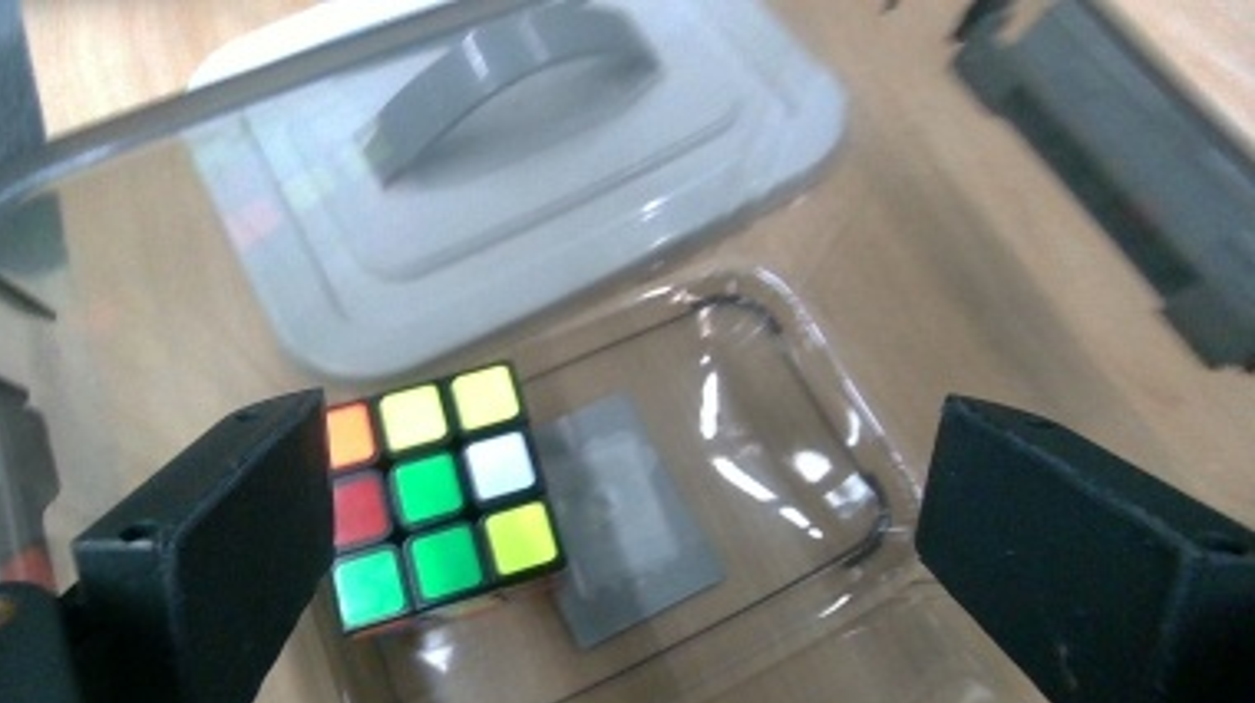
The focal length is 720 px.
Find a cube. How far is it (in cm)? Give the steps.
Position in the image: (440, 496)
Endpoints: (399, 391), (458, 608)
Apparent size = sqrt((458 - 399)^2 + (608 - 391)^2) = 225 px
Real size ≈ 5.7 cm
Distance from the camera = focal length * real size / apparent size = 720 * 5.7 / 225 = 18.2 cm
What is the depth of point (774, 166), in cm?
28.7
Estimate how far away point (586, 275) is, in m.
0.268
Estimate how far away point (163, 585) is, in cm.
5.9
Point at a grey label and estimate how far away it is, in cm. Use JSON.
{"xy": [632, 516], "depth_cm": 23.5}
